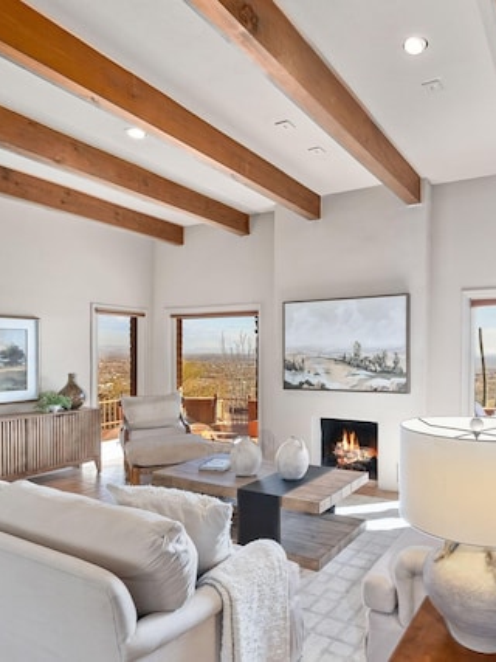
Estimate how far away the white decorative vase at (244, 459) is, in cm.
351.4
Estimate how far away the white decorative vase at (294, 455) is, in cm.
340.2
